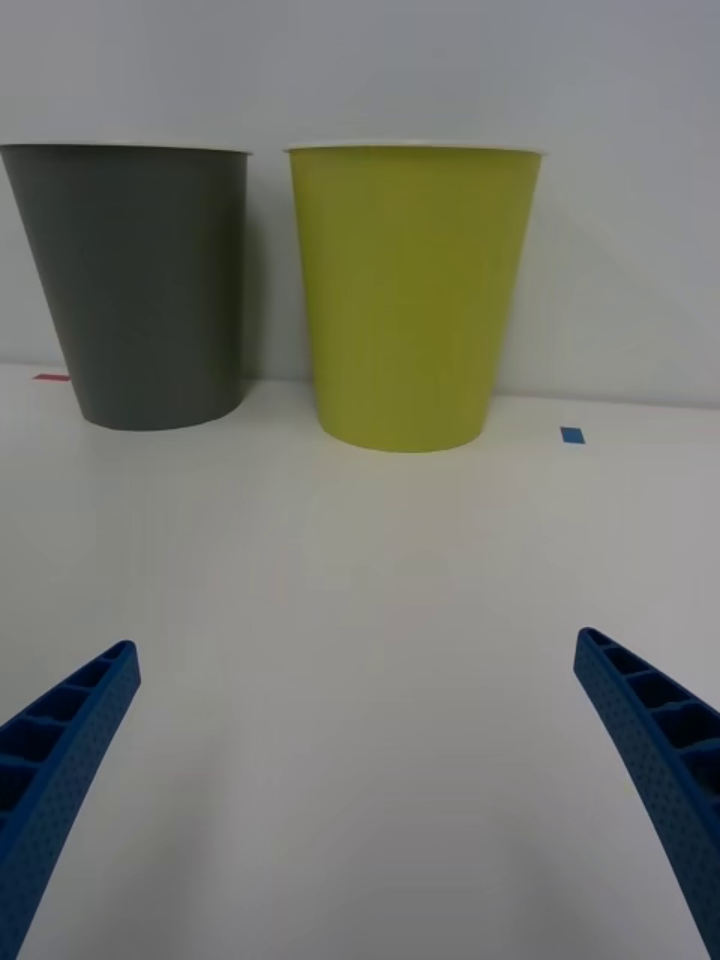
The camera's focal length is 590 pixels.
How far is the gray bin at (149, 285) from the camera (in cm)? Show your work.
Real size ≈ 23.2 cm
Edge pixels: (118, 429), (124, 145)
Size in the image = √((124 − 118)² + (429 − 145)²) = 284 px
Depth = focal length × real size ÷ size in the image = 590 × 23.2 ÷ 284 = 48.2 cm
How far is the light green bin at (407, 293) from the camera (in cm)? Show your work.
Real size ≈ 22.6 cm
Edge pixels: (415, 146), (415, 452)
Size in the image = 452 − 146 = 306 px
Depth = focal length × real size ÷ size in the image = 590 × 22.6 ÷ 306 = 43.6 cm
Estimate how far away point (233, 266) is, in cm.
51.7
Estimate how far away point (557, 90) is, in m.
0.504
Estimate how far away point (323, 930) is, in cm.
18.1
